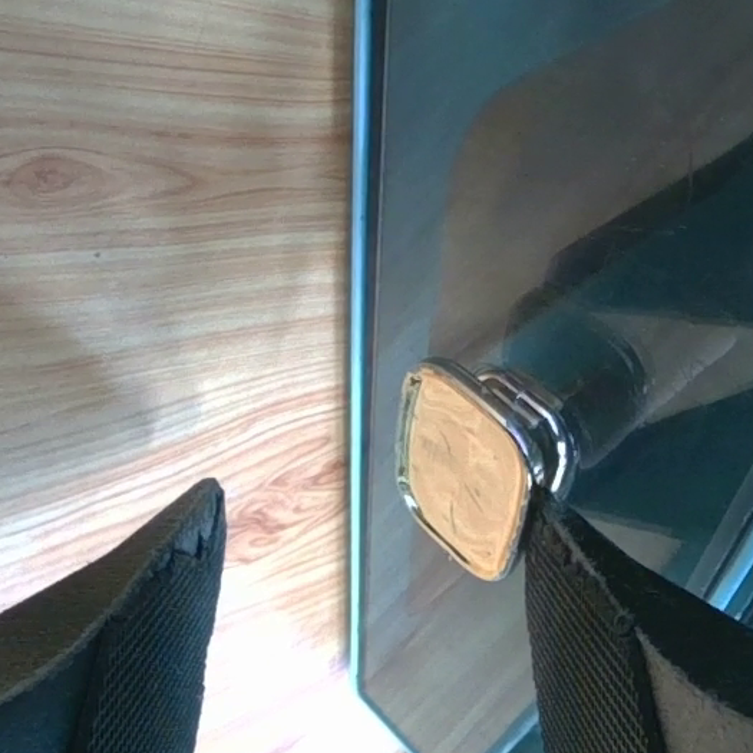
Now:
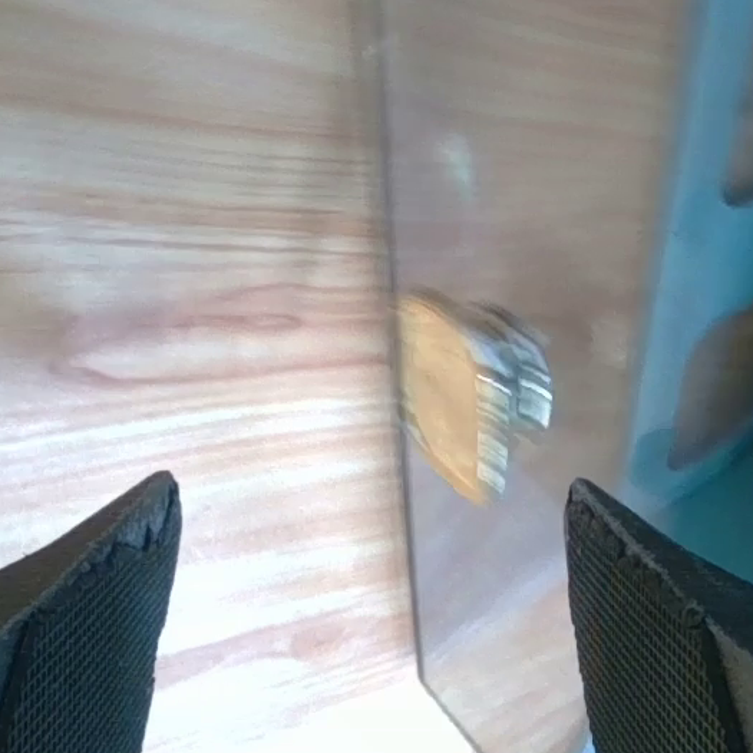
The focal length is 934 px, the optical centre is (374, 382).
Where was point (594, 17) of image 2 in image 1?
[186, 215]
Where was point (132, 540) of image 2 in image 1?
on the gripper
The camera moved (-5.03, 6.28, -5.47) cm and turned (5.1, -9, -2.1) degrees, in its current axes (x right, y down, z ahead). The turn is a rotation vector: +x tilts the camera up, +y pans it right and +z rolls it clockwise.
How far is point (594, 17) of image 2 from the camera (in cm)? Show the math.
Match in image 1: (186, 215)
Lens distortion: small
Without the rotation = (186, 215) rotated by (-5.1, 9, 2.1) degrees = (341, 298)
Disparity in y = 298 - 17 = 281 px
Pixels from centre = 298 - 382 = -84 px
Depth = (focal length · move down - pixels from centre · move ahead) / disparity = (934 · 6.28 - (-84) · (-5.47)) / 281 = (5865.52 - 459.48) / 281 = 5406.04 / 281 = 19.2 cm
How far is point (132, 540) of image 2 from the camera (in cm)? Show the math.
Match in image 1: it moves with the camera, so can't triangulate
Estimated depth ≈ 12.0 cm
